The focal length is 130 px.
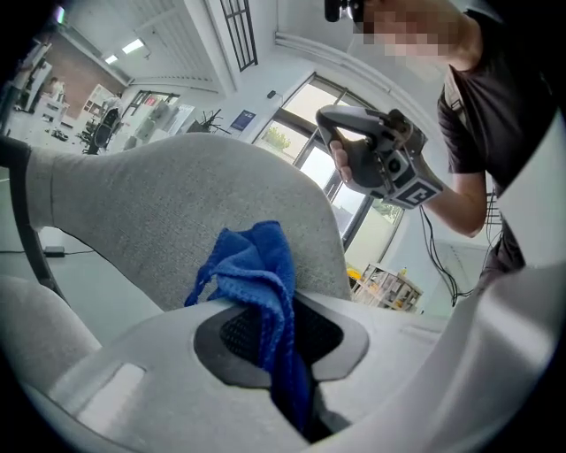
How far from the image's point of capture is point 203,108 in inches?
80.53

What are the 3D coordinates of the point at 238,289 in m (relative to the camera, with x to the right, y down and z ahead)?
(-0.028, 0.044, 0.083)

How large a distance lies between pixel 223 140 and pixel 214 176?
6.5 centimetres

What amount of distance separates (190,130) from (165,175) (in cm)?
212.9

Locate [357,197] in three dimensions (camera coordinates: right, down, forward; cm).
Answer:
(158.4, -54.1, 247.7)

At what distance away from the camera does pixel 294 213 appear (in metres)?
0.15

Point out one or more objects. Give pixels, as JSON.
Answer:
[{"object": "blue cloth", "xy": [257, 275]}]

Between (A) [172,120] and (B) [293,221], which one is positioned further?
(A) [172,120]

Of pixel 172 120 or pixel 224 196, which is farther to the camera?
pixel 172 120

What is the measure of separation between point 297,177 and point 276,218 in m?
0.06

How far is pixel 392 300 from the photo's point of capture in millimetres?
1033

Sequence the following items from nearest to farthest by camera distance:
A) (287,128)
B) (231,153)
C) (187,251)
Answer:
1. (187,251)
2. (231,153)
3. (287,128)

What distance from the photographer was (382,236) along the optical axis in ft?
8.22

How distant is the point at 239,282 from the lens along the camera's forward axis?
8.4cm

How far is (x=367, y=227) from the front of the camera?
2.50 metres

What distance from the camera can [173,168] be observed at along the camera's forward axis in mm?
153

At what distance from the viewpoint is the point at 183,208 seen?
0.491ft

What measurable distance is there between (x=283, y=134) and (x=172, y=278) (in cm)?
299.5
